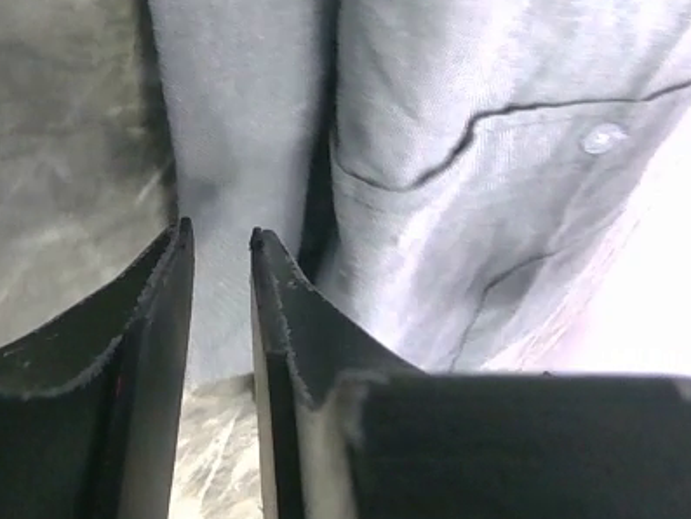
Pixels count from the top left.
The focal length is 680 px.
Q1. In which horizontal direction in the image should the gripper be moved to increase its clearance from the small pale button near x=604, y=136?
A1. left

Q2. Would the fingertips move past the small pale button near x=604, y=136 with the gripper advancing 3 centimeters? (yes/no)
A2. no

